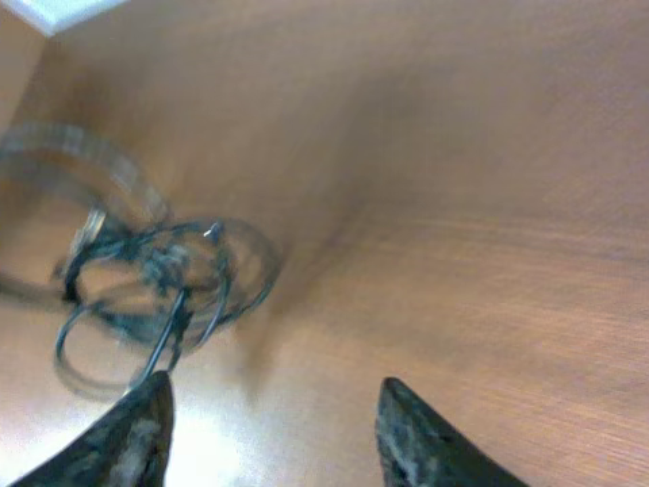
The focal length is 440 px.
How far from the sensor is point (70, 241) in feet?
1.759

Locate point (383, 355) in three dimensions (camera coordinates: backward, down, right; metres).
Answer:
(-0.293, 0.073, 0.038)

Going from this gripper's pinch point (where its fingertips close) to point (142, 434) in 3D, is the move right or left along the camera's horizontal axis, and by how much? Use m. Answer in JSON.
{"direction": "left", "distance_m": 0.020}

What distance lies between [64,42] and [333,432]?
0.867 m

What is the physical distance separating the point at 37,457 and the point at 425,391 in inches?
16.52

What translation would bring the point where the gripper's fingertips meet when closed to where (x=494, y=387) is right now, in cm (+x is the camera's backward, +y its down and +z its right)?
(-16.2, 4.6, 10.4)

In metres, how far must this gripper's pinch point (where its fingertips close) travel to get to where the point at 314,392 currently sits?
0.224

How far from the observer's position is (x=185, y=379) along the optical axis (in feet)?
1.207

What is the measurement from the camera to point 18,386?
49.2 cm

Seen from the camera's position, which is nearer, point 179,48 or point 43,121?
point 179,48

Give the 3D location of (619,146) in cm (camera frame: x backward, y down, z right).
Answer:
(-26.7, -5.5, 16.7)

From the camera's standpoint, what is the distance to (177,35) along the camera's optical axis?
1.863 ft

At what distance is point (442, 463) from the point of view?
0.063 m

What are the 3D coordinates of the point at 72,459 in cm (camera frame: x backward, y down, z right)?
(-5.7, 3.0, -3.5)

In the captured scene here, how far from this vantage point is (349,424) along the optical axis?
28.8cm

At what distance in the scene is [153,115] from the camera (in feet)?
1.747

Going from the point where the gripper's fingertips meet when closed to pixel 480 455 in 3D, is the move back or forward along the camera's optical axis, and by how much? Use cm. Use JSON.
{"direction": "back", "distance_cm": 2.9}

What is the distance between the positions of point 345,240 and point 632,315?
175 millimetres

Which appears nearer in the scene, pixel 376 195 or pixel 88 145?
pixel 376 195

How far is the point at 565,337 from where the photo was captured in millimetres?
249

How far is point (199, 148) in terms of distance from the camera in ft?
1.521

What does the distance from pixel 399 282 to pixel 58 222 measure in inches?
19.55

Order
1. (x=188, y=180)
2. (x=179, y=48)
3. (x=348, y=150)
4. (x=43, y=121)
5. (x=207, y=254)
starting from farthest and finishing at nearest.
(x=43, y=121), (x=179, y=48), (x=188, y=180), (x=207, y=254), (x=348, y=150)

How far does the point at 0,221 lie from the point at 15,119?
0.795 ft

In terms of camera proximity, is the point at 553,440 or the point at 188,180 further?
the point at 188,180

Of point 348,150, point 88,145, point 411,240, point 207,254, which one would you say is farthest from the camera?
point 88,145

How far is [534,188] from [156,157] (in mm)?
399
